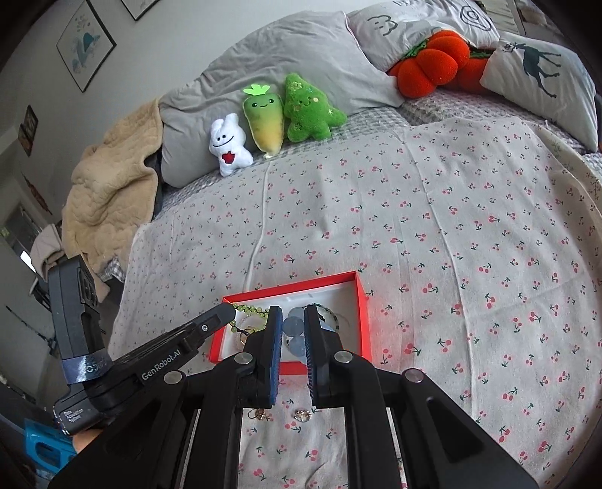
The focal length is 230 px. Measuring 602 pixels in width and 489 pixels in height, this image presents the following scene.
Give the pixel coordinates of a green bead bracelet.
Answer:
(250,309)

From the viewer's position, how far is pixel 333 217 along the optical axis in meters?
0.369

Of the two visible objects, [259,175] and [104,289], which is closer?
[259,175]

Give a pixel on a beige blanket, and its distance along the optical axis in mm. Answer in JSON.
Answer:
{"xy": [109, 188], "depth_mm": 741}

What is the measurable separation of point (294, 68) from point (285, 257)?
1.944ft

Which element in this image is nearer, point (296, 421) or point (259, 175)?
point (296, 421)

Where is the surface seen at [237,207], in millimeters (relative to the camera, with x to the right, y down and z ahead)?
(-126, -103, 493)

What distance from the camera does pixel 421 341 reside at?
203mm

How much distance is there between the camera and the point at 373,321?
9.83 inches

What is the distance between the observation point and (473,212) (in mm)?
259

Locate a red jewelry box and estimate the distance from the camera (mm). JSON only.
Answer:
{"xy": [362, 320], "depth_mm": 208}

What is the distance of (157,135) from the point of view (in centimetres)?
77.8

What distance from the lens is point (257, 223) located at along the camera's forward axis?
454mm

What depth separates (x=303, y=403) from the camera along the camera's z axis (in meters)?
0.219

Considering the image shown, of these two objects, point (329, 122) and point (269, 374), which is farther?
point (329, 122)

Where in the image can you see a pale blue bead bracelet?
(294, 327)

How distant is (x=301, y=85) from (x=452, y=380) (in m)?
0.689

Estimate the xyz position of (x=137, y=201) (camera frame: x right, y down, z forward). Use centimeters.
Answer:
(-67.4, -22.2, 80.1)

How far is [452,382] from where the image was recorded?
0.160 m

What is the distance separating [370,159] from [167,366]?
16.69 inches

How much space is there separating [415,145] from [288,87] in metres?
0.390
